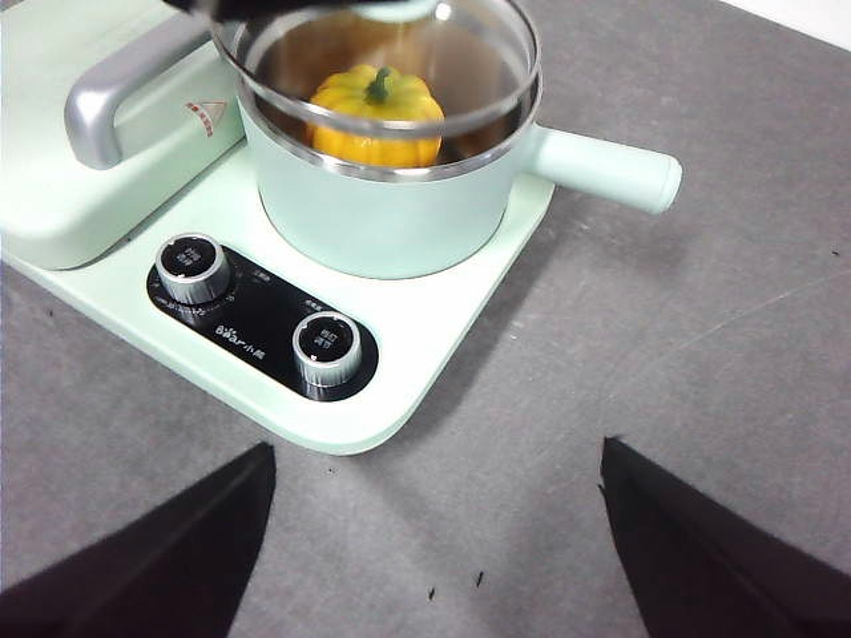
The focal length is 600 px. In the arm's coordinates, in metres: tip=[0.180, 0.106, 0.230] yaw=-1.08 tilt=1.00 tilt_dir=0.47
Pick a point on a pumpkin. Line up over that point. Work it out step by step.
Pumpkin: at (382, 93)
Going straight down, the gripper lands at: (413, 631)
Error right in the image ≈ -0.028 m
Error up in the image ≈ 0.257 m
Image right, in the arm's axes = (cos(yaw), sin(yaw)) = (cos(-1.08), sin(-1.08)) = (0.471, -0.882)
Image up, in the arm's axes = (-sin(yaw), cos(yaw)) = (0.882, 0.471)
Move = error right · image right + error up · image up = -0.028 · (0.471, -0.882) + 0.257 · (0.882, 0.471) = (0.213, 0.146) m
New position = tip + move = (0.180, 0.106) + (0.213, 0.146) = (0.393, 0.252) m
Distance to move = √(0.213² + 0.146²) = 0.258 m
Lined up already (within 0.02 m)? 0.258 ≥ 0.02, so no
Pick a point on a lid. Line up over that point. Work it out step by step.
Lid: at (412, 36)
Going straight down, the gripper lands at: (413, 631)
Error right in the image ≈ -0.013 m
Error up in the image ≈ 0.295 m
Image right, in the arm's axes = (cos(yaw), sin(yaw)) = (cos(-1.08), sin(-1.08)) = (0.471, -0.882)
Image up, in the arm's axes = (-sin(yaw), cos(yaw)) = (0.882, 0.471)
Move = error right · image right + error up · image up = -0.013 · (0.471, -0.882) + 0.295 · (0.882, 0.471) = (0.254, 0.150) m
New position = tip + move = (0.180, 0.106) + (0.254, 0.150) = (0.434, 0.256) m
Distance to move = √(0.254² + 0.150²) = 0.295 m
Lined up already (within 0.02 m)? 0.295 ≥ 0.02, so no
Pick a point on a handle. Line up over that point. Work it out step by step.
Handle: at (630, 176)
Going straight down, the gripper lands at: (413, 631)
Error right in the image ≈ 0.105 m
Error up in the image ≈ 0.197 m
Image right, in the arm's axes = (cos(yaw), sin(yaw)) = (cos(-1.08), sin(-1.08)) = (0.471, -0.882)
Image up, in the arm's axes = (-sin(yaw), cos(yaw)) = (0.882, 0.471)
Move = error right · image right + error up · image up = 0.105 · (0.471, -0.882) + 0.197 · (0.882, 0.471) = (0.223, 0.000) m
New position = tip + move = (0.180, 0.106) + (0.223, 0.000) = (0.403, 0.106) m
Distance to move = √(0.223² + 0.000²) = 0.223 m
Lined up already (within 0.02 m)? 0.223 ≥ 0.02, so no
